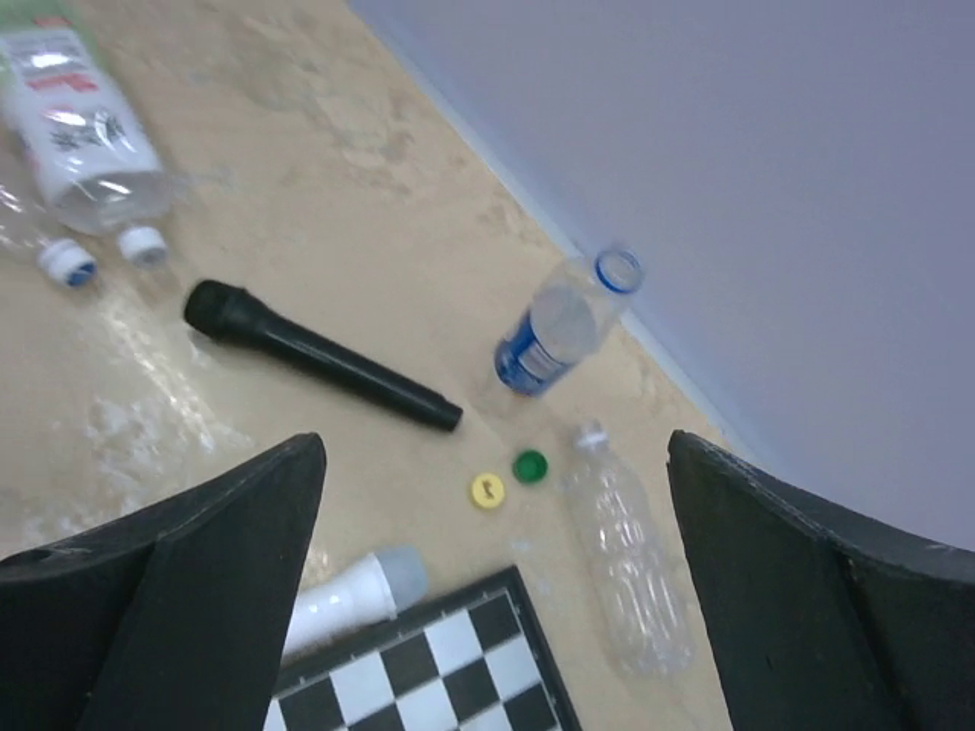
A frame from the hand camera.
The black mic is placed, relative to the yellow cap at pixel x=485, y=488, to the left in this shot.
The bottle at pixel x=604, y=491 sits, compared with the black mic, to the right in the photo.
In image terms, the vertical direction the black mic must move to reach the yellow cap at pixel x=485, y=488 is down.
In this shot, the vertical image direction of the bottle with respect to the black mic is down.
